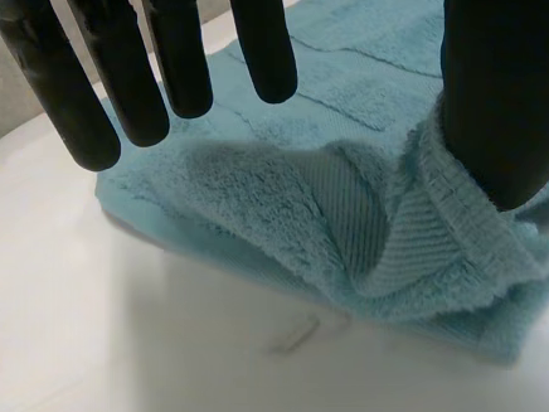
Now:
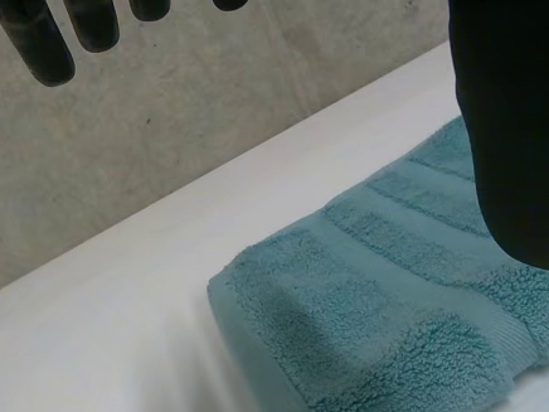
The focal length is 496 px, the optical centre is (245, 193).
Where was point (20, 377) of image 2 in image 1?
[64, 171]
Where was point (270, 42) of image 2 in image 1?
out of view
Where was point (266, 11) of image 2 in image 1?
out of view
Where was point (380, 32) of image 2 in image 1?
out of view
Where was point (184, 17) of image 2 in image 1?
out of view
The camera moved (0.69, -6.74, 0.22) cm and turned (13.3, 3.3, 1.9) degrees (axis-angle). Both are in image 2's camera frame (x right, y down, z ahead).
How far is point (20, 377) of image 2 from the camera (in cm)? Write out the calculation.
Same point in image 1: (64, 171)
Lens distortion: small
Without the rotation = (64, 171) rotated by (-13.3, -3.3, -1.9) degrees = (28, 295)
Shift in y = 295 - 377 = -82 px
Pixels from centre = 295 - 193 = 102 px
Depth = (focal length · move down - pixels from centre · move ahead) / shift = (496 · (-6.74) - 102 · 0.22) / (-82) = (-3343.04 - 22.44) / (-82) = -3365.48 / (-82) = 41.0 cm
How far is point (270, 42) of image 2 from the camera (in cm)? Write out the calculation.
Same point in image 1: out of view, so can't triangulate
Depth ≈ 68.0 cm
